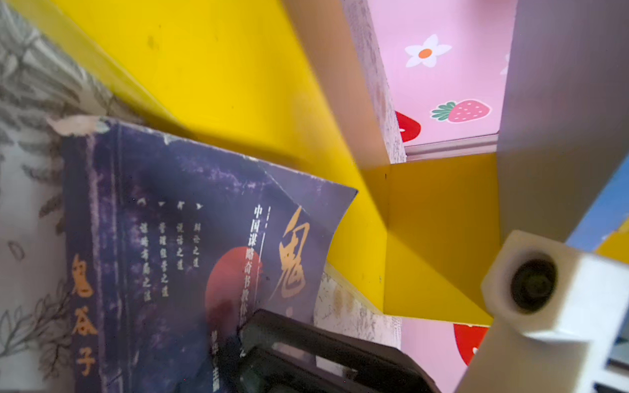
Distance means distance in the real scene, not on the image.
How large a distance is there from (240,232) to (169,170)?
1.58 inches

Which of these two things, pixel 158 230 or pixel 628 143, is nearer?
pixel 158 230

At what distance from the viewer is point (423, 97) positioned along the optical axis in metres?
0.695

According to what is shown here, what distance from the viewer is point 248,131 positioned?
0.155 m

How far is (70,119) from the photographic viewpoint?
0.270ft

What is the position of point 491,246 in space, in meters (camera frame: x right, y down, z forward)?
(0.190, 0.056, 0.427)

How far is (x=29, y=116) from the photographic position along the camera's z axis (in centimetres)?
7.5

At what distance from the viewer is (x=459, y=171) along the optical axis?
0.477m

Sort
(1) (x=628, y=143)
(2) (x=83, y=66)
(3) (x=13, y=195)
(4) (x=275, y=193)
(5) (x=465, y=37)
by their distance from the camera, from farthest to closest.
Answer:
1. (5) (x=465, y=37)
2. (4) (x=275, y=193)
3. (1) (x=628, y=143)
4. (2) (x=83, y=66)
5. (3) (x=13, y=195)

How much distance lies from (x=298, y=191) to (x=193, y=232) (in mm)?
65

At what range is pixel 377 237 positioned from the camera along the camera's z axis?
42.0 cm

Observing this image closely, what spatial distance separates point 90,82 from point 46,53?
1.3 centimetres

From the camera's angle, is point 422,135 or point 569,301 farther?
point 422,135

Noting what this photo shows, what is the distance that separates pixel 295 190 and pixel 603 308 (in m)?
0.107

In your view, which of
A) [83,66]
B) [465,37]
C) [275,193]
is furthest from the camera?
[465,37]

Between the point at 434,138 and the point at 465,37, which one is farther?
the point at 434,138

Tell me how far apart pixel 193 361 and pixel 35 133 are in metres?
0.080

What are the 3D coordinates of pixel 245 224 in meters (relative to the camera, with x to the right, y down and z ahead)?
(-0.028, 0.010, 0.127)

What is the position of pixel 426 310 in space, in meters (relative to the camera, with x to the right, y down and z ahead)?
(0.128, 0.130, 0.428)

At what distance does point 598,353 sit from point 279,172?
0.116m

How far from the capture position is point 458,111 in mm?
731

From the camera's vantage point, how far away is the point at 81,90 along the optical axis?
90 mm

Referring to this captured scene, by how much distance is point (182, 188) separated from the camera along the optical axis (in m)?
0.097
